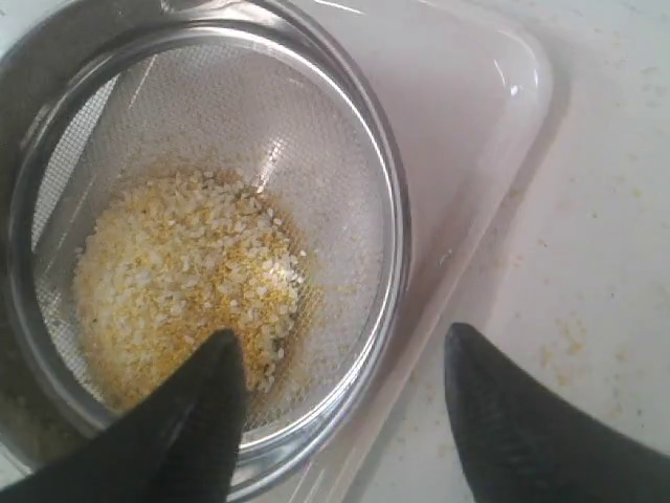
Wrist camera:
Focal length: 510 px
[request] A gripper heading camera-right to come level with the sieve at (121, 89) halts here. Which error is this, stopped short or overshot?
[reply] overshot
[request] Should the gripper head left in the camera's view if it wants to get sideways closer to the sieve at (121, 89)?
[reply] yes
